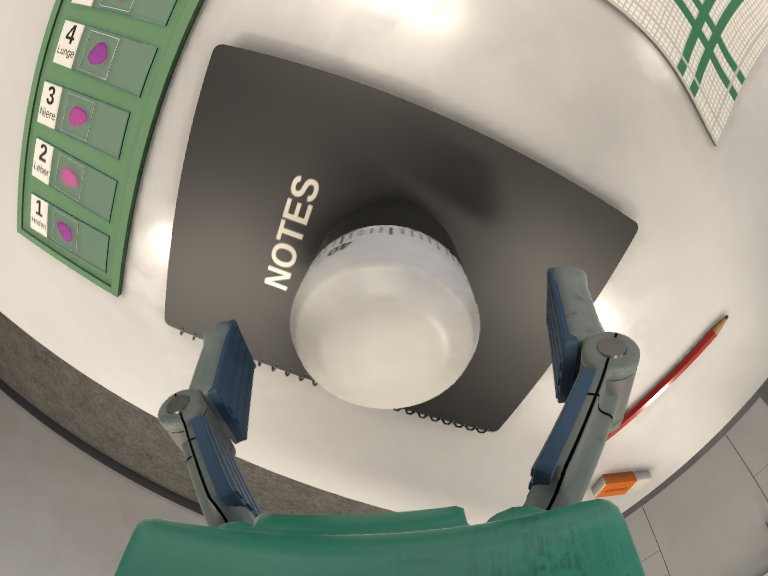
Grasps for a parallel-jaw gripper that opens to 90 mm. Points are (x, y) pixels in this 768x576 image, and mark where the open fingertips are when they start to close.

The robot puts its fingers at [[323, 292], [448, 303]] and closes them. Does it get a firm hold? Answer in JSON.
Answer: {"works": false, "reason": "too_narrow"}

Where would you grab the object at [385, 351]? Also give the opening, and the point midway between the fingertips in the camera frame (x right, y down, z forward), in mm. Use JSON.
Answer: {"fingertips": [[278, 291], [494, 303]], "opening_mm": 81, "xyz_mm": [1, 4, 137]}

